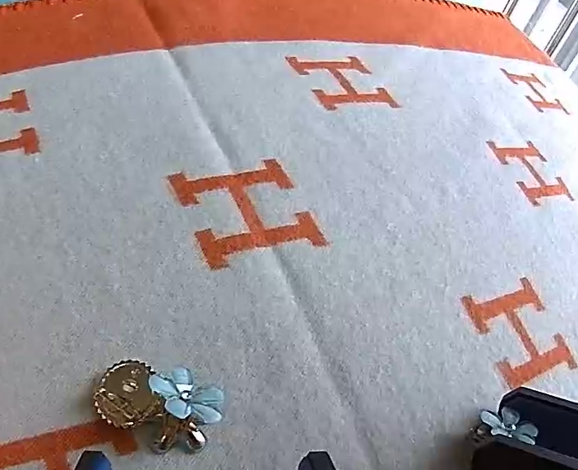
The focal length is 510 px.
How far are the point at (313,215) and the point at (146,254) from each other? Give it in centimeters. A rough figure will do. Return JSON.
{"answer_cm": 6}
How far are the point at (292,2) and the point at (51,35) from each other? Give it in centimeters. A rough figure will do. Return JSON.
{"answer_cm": 15}
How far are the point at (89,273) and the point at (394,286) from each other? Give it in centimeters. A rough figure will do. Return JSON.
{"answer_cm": 11}
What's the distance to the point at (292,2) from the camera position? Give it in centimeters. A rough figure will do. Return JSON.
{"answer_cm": 30}
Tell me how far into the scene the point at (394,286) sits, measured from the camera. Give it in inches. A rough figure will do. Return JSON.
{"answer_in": 7}
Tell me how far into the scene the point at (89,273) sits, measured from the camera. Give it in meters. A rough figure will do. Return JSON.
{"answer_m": 0.15}
